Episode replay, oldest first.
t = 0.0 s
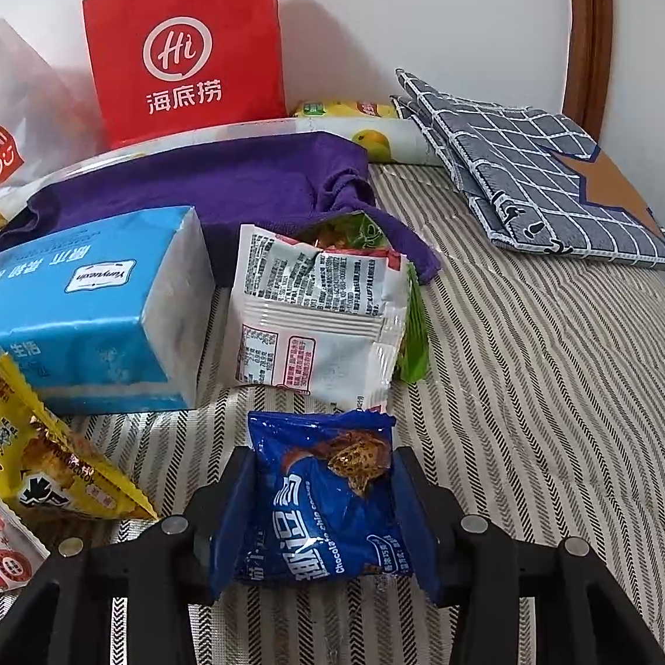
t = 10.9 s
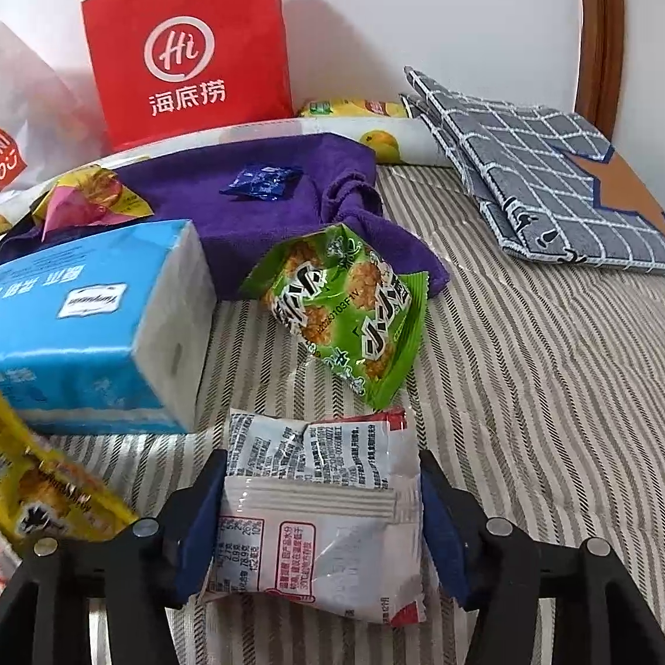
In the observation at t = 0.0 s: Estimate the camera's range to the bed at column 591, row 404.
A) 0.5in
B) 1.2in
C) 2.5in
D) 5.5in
D
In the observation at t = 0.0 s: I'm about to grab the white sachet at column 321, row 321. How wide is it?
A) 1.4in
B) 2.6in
B
